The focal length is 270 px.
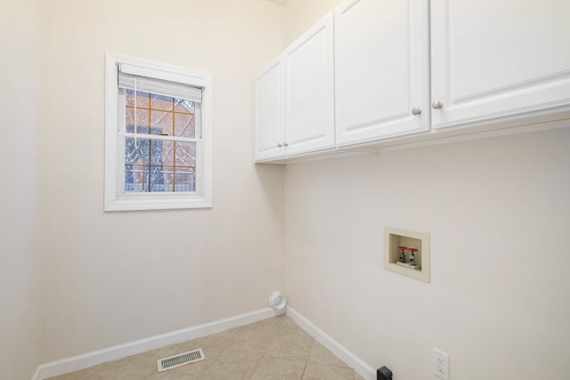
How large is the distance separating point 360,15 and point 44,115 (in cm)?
196

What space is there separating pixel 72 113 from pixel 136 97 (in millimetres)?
434

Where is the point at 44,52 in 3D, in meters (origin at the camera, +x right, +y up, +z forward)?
(-1.51, 0.86, 1.67)

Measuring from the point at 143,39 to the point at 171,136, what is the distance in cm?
72

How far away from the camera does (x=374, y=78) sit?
1229 mm

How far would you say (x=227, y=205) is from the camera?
229cm

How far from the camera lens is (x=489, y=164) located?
3.68ft

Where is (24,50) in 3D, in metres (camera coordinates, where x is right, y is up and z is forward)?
(-1.38, 0.74, 1.41)

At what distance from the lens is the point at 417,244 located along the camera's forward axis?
57.9 inches

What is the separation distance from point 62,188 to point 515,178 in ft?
8.05

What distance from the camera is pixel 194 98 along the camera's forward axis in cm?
221

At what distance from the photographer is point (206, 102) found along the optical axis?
2.21 m

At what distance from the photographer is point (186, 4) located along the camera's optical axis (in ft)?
6.93

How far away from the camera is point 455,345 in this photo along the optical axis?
48.9 inches

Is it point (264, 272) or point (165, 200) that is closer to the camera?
point (165, 200)

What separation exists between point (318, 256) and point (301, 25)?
198cm

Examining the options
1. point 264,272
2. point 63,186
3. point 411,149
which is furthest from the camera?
point 264,272

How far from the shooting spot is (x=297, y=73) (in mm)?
1787

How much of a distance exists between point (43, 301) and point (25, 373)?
40 cm

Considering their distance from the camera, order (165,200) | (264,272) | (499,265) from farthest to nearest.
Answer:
(264,272)
(165,200)
(499,265)

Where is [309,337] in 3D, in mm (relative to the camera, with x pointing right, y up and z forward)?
(195, -1176, 2121)

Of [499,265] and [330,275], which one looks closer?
[499,265]

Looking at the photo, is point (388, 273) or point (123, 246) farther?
point (123, 246)
